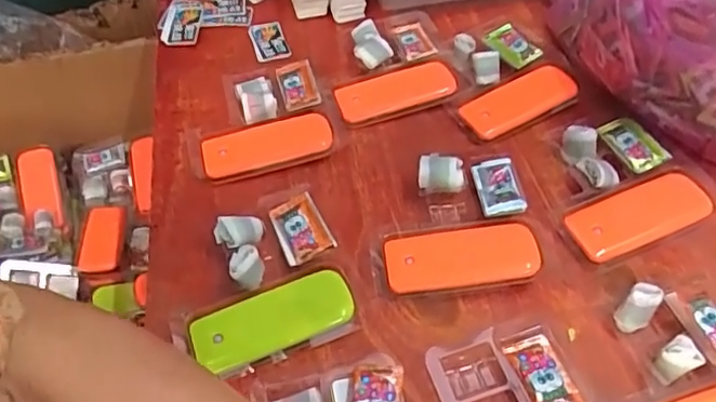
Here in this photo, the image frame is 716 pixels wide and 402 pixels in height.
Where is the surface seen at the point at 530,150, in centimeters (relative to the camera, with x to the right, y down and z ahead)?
(14.3, -4.2, 51.5)

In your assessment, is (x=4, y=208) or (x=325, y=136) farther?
(x=4, y=208)

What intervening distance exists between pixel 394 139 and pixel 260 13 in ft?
0.78

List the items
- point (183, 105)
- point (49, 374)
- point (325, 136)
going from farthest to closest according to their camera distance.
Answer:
1. point (183, 105)
2. point (325, 136)
3. point (49, 374)

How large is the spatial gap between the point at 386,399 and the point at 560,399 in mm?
100

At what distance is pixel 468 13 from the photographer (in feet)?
2.09

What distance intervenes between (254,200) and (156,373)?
8.23 inches

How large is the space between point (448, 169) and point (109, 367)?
27.8cm

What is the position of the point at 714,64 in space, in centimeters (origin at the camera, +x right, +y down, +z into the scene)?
(25.6, -9.8, 44.7)

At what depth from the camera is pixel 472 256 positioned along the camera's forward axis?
0.43 metres

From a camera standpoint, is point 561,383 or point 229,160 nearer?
point 561,383

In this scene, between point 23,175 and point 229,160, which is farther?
point 23,175

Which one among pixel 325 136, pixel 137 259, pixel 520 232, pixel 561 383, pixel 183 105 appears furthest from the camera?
pixel 137 259

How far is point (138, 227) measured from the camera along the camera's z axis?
28.54 inches

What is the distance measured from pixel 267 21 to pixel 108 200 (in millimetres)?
317

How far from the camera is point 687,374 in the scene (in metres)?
0.37

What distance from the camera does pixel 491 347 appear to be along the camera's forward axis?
38.8cm

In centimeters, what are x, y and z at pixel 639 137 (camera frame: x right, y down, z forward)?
(22.4, -5.0, 49.4)

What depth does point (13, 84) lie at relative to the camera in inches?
29.17

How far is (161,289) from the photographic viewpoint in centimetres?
43.8

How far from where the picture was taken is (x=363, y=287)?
431 mm

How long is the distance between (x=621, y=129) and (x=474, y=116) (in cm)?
11.8

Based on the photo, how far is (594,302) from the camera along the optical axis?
0.42 meters
